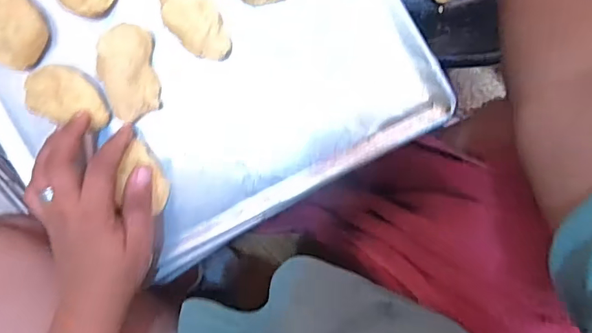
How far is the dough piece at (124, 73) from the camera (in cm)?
35.2
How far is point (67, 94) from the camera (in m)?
0.35
